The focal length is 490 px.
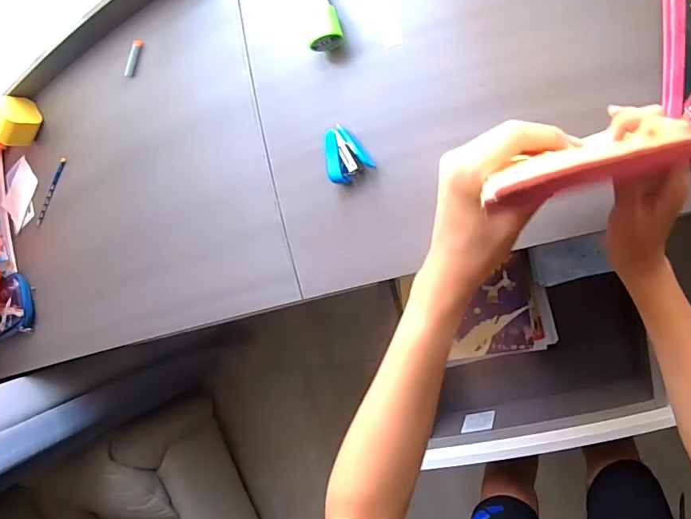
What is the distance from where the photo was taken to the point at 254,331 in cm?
155.0

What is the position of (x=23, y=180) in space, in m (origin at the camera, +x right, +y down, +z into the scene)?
(-0.628, -0.161, 0.793)

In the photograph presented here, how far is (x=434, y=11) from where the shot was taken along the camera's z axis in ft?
1.659

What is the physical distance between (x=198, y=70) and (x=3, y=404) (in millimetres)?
781

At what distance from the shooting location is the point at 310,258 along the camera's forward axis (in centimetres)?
56.6

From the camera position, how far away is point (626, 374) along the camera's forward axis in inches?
27.05

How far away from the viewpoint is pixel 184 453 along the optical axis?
140.6cm

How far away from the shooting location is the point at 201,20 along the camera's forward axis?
0.600m

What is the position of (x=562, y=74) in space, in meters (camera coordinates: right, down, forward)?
(0.229, -0.208, 0.476)

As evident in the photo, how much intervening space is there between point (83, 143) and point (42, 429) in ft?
1.850

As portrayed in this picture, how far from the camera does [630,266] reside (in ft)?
1.075

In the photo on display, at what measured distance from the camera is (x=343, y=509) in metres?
0.375

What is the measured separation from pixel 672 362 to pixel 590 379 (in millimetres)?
419

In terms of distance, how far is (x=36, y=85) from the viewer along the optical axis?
2.414 feet

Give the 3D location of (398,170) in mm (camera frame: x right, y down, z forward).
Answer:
(55, -96, 523)
